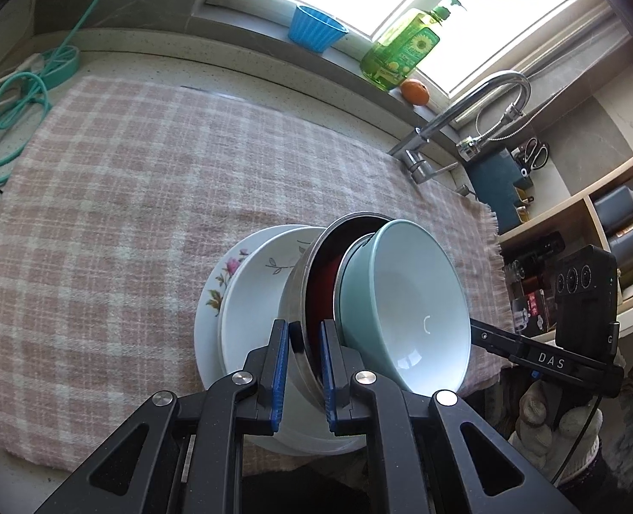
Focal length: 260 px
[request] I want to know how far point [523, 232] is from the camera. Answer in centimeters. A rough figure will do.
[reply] 52
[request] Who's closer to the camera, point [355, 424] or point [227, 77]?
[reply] point [355, 424]
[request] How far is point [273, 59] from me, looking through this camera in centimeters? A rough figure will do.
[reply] 37
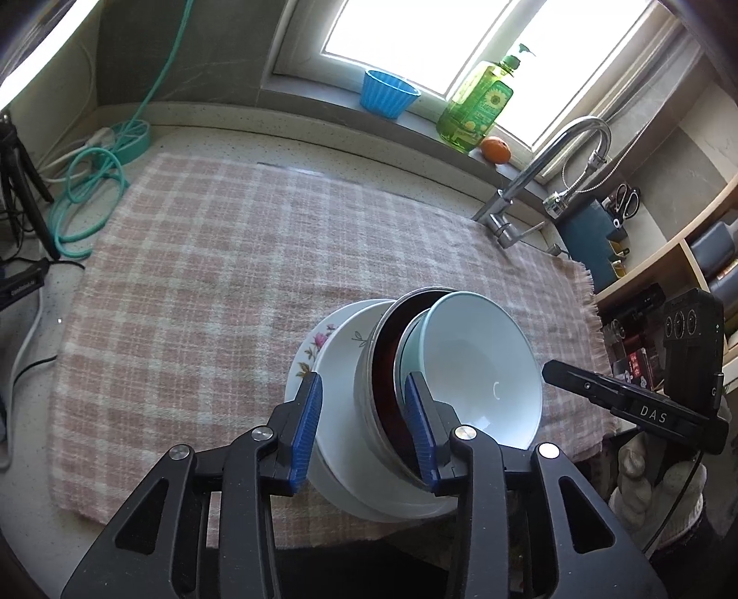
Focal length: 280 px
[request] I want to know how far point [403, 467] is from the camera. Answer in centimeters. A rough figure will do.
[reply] 13
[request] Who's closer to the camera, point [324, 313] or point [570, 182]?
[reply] point [324, 313]
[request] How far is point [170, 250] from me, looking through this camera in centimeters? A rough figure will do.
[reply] 23
